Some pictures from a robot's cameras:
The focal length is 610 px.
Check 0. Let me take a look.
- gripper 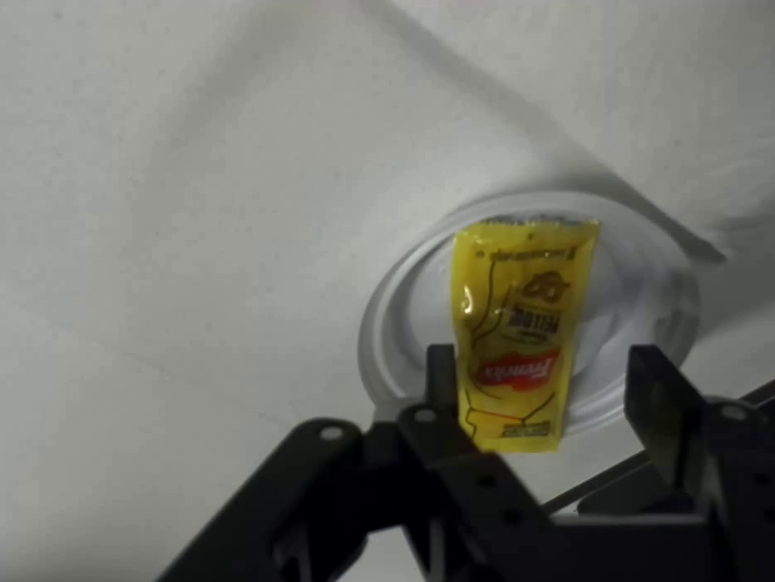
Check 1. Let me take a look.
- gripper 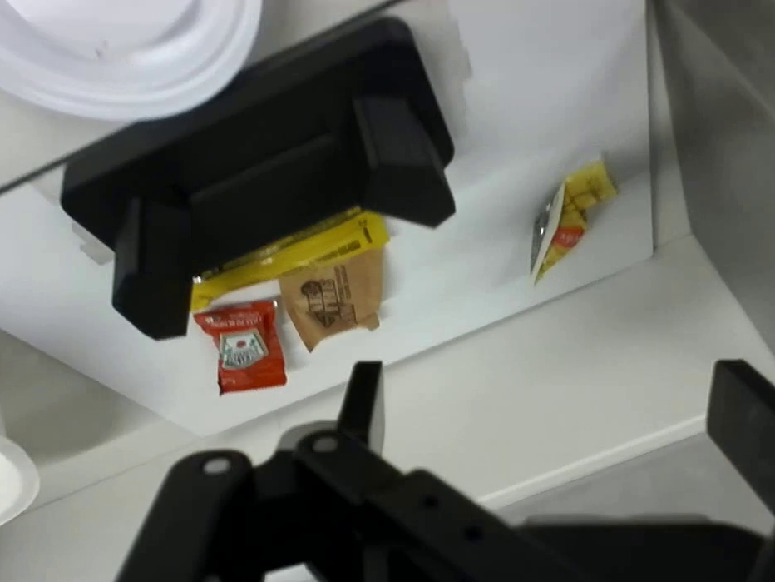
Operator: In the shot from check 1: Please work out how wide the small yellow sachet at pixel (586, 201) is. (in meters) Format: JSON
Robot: {"answer_m": 0.022}
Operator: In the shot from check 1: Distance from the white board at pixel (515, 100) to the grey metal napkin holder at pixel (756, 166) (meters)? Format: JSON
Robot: {"answer_m": 0.092}
